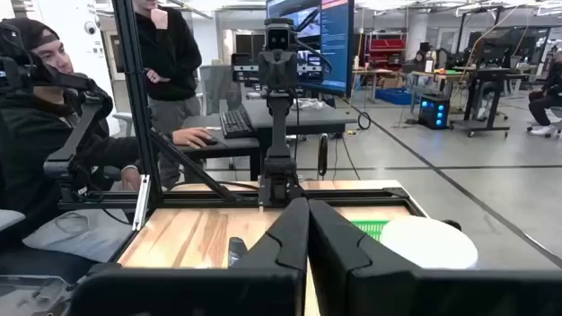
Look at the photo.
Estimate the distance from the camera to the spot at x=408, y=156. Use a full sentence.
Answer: The distance from the camera to the spot at x=408, y=156 is 3.9 m.
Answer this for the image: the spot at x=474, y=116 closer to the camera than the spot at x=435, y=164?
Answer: no
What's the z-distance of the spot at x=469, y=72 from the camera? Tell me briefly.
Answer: The camera depth at the spot at x=469, y=72 is 4.8 m.
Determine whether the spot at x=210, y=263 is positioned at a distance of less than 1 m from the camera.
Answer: yes
